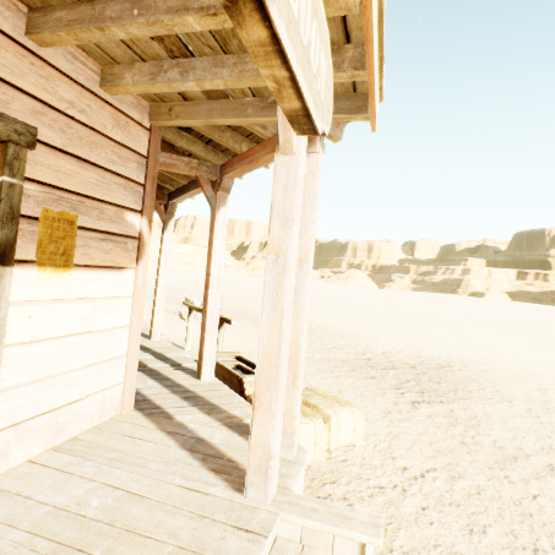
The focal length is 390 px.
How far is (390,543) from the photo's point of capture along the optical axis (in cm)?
303

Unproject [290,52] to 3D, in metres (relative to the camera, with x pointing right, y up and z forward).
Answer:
(0.04, 0.70, 1.17)

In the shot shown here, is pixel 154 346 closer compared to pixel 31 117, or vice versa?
pixel 31 117

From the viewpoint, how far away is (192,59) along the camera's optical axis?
275 cm

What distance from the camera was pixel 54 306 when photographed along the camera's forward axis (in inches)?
109

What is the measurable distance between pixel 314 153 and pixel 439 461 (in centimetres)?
361

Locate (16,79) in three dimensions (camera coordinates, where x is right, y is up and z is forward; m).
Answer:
(-1.62, 1.23, 2.27)

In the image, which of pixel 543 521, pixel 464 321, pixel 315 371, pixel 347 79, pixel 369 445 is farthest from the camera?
pixel 464 321

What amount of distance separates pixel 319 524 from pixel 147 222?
283 centimetres

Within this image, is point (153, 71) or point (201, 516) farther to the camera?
point (153, 71)

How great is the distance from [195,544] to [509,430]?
522 cm

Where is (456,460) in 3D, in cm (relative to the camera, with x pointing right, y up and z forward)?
(197, -202, 461)

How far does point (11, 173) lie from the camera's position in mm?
2299

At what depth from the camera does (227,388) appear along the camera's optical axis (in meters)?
4.85

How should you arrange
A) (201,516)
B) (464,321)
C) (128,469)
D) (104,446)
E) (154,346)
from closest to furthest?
(201,516), (128,469), (104,446), (154,346), (464,321)

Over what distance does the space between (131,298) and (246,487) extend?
77.6 inches

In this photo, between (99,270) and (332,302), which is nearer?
(99,270)

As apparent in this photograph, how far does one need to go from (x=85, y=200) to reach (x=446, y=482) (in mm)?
4231

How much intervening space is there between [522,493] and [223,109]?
15.1 ft

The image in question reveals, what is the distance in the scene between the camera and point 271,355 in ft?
8.37

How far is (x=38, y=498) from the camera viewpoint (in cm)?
233

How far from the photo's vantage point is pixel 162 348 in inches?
264

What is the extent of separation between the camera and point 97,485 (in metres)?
2.53
